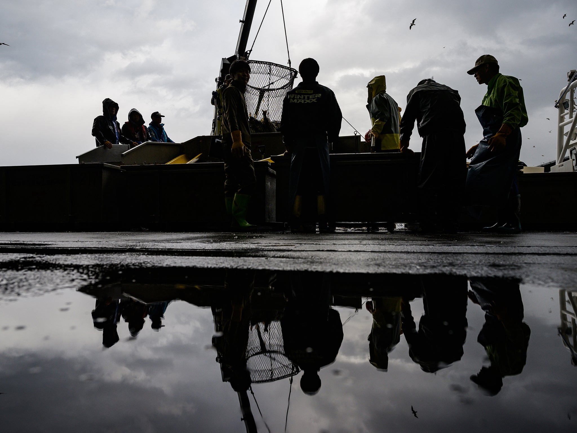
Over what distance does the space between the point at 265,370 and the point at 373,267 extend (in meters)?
0.68

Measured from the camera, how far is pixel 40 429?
9.1 inches

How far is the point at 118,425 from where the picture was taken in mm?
238

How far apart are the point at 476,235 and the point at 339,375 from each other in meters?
3.12

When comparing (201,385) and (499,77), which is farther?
(499,77)

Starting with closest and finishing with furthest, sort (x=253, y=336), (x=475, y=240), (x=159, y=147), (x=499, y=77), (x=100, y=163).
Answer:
(x=253, y=336) < (x=475, y=240) < (x=499, y=77) < (x=100, y=163) < (x=159, y=147)

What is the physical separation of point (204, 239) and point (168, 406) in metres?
2.24

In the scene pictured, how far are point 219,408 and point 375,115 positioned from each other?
516 centimetres

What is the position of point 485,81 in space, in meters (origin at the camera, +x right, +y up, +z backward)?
(1.90, 1.30, -3.84)

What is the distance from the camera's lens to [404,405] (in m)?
0.25

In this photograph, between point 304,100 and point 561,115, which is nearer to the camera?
point 304,100

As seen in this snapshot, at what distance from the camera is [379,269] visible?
0.92 meters

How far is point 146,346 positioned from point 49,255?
4.14 ft

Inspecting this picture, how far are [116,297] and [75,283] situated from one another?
201 mm

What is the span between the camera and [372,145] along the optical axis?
18.0 ft

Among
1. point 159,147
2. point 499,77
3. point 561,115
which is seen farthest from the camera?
point 561,115

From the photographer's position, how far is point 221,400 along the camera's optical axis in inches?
10.5

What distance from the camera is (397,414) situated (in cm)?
24

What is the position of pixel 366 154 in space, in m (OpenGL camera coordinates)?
(0.94, 0.75, -4.79)

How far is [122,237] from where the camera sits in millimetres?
2824

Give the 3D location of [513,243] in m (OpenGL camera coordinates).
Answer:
(1.08, -0.13, -1.92)

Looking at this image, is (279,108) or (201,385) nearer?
(201,385)

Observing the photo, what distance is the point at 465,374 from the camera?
29 cm
